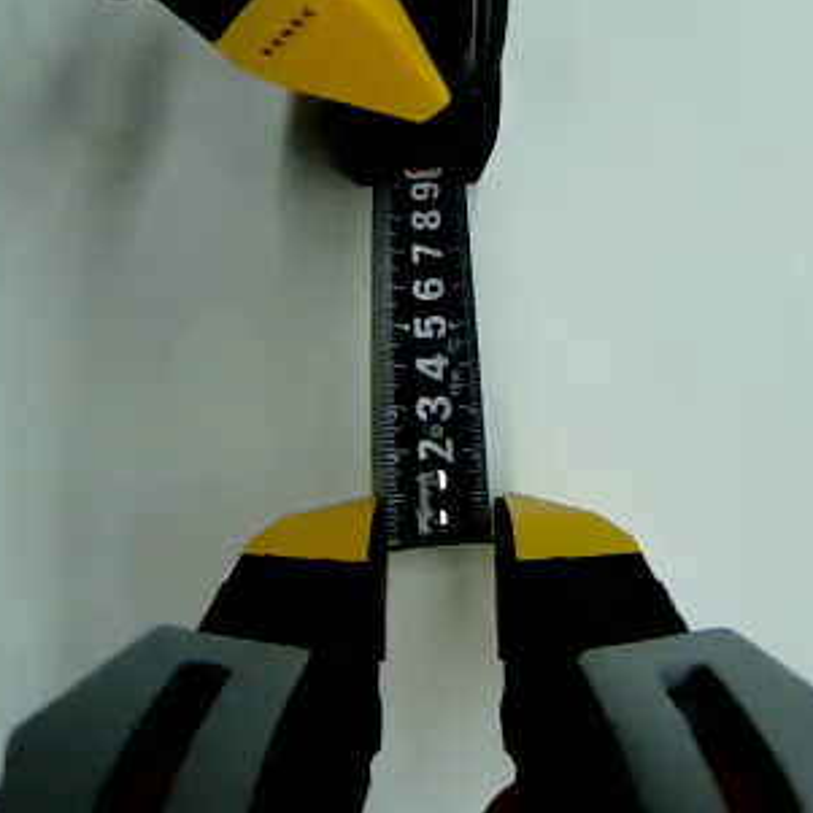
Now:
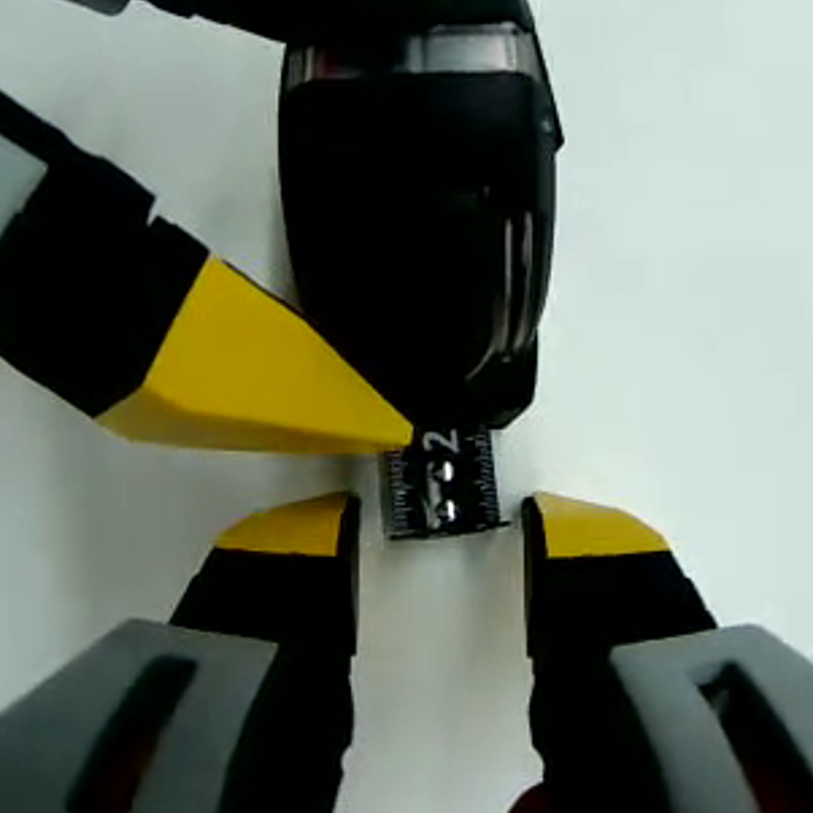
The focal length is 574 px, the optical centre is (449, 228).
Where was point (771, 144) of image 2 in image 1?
[716, 24]
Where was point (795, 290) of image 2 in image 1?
[732, 126]
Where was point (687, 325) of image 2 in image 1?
[634, 136]
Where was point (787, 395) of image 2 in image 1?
[725, 202]
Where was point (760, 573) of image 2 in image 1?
[707, 347]
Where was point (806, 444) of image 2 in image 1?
[744, 244]
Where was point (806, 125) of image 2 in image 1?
[750, 16]
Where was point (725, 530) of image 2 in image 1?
[671, 301]
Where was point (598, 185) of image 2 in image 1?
[562, 34]
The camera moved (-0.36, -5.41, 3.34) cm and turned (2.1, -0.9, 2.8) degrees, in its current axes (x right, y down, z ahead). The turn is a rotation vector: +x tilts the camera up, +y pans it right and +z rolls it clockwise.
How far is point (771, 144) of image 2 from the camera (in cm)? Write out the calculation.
In image 1: (716, 24)
Lens distortion: too large to triangulate
Estimated depth ≈ 18.2 cm
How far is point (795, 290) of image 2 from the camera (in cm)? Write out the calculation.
In image 1: (732, 126)
Lens distortion: too large to triangulate
Estimated depth ≈ 15.4 cm
